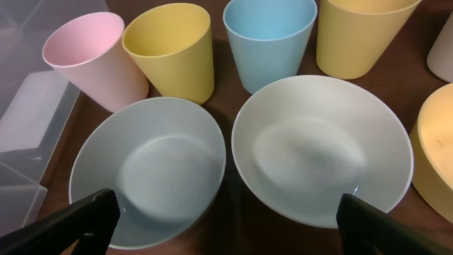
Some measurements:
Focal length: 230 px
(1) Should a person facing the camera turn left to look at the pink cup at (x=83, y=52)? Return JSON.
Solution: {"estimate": "no"}
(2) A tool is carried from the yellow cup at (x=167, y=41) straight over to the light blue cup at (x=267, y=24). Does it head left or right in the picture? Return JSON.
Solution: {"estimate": "right"}
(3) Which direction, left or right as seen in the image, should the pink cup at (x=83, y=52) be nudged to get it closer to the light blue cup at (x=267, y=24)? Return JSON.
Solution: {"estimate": "right"}
